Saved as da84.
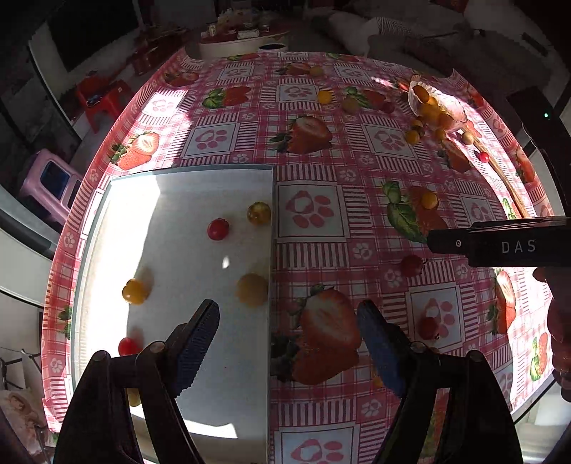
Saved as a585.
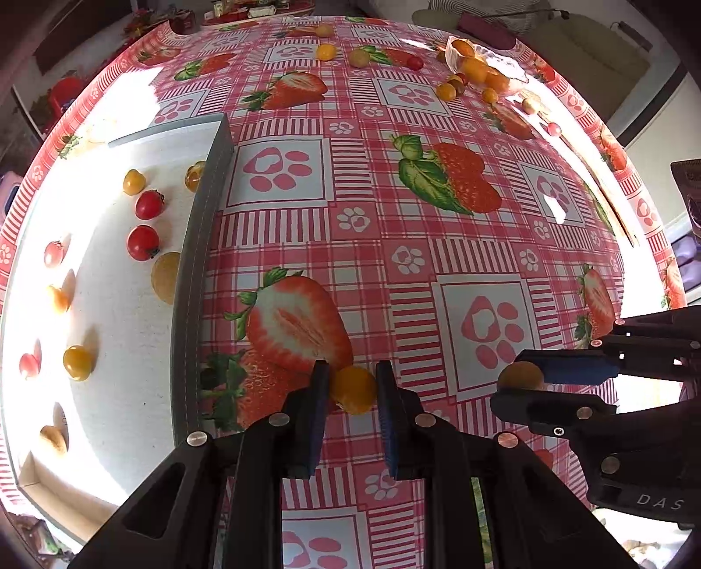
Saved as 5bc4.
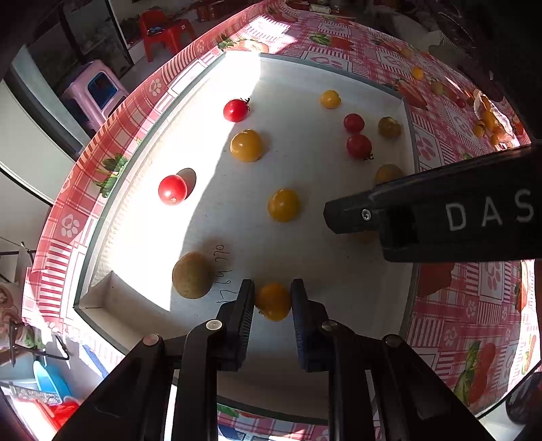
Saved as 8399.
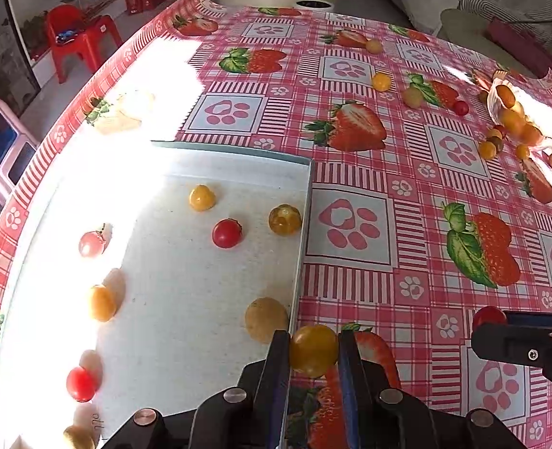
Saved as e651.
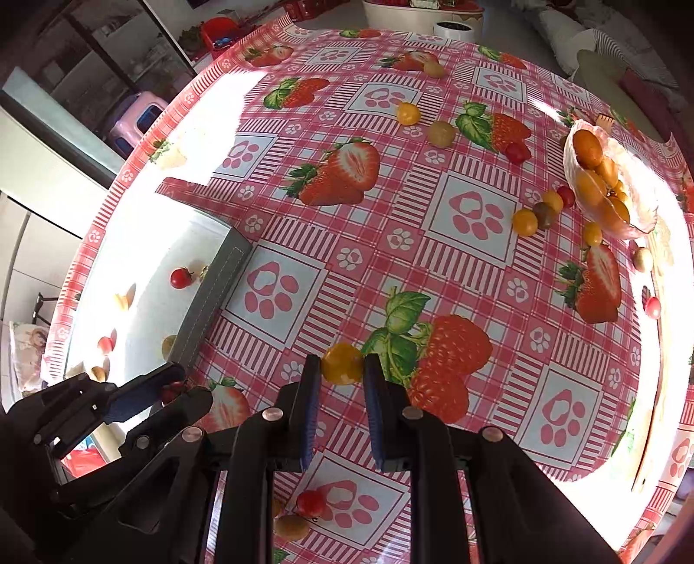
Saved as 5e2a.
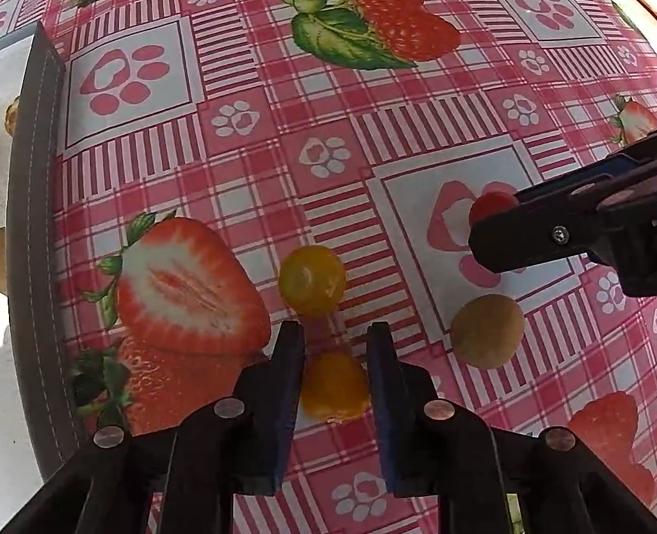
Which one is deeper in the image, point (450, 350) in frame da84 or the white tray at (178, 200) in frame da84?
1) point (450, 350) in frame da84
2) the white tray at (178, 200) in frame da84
2) the white tray at (178, 200) in frame da84
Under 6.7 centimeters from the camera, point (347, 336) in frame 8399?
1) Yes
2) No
2) No
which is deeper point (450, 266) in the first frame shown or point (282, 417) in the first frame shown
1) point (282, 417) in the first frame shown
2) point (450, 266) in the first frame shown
2) point (450, 266) in the first frame shown
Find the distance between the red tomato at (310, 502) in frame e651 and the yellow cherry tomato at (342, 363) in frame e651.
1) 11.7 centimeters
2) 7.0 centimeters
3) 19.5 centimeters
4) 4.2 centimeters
1) 11.7 centimeters
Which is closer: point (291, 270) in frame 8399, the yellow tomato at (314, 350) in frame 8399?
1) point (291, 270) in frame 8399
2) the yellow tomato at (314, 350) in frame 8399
2) the yellow tomato at (314, 350) in frame 8399
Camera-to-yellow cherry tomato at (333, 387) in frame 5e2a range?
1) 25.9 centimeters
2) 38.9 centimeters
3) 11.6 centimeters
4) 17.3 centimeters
3) 11.6 centimeters
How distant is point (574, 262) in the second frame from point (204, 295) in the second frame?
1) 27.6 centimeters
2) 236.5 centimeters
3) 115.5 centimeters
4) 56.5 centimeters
1) 27.6 centimeters
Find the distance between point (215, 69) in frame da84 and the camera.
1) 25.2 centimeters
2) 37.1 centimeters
2) 37.1 centimeters
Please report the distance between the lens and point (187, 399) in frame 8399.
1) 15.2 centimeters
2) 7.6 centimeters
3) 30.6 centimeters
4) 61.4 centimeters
1) 15.2 centimeters
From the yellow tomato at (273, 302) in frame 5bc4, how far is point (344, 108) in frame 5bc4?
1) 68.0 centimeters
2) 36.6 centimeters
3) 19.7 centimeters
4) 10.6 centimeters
3) 19.7 centimeters
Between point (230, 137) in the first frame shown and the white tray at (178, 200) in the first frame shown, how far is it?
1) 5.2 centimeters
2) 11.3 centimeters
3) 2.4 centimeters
2) 11.3 centimeters
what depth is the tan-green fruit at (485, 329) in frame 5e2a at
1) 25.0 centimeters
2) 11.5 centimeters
2) 11.5 centimeters
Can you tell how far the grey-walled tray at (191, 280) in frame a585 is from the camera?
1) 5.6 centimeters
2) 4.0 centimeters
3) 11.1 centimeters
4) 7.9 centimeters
3) 11.1 centimeters
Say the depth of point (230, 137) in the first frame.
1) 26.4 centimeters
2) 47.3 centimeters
1) 26.4 centimeters
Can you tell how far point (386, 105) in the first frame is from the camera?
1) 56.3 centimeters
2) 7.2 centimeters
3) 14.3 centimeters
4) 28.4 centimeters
4) 28.4 centimeters
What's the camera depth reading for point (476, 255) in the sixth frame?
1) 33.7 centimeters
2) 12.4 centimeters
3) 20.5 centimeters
2) 12.4 centimeters
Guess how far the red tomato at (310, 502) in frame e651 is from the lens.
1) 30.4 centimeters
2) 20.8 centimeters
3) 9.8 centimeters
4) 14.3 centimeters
4) 14.3 centimeters
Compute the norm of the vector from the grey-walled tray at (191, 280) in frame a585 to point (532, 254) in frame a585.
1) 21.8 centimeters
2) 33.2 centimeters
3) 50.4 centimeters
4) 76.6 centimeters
1) 21.8 centimeters
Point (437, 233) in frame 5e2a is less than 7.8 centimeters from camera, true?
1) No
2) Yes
1) No
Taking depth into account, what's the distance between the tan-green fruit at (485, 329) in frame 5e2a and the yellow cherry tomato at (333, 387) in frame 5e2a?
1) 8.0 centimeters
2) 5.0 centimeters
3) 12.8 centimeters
2) 5.0 centimeters
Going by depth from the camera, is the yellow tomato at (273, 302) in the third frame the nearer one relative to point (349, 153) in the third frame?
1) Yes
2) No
1) Yes
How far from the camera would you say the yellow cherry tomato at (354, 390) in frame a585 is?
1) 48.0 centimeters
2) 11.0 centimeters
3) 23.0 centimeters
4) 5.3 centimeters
2) 11.0 centimeters
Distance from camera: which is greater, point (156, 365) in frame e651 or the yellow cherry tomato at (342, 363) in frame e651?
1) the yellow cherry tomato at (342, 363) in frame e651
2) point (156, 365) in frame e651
2) point (156, 365) in frame e651
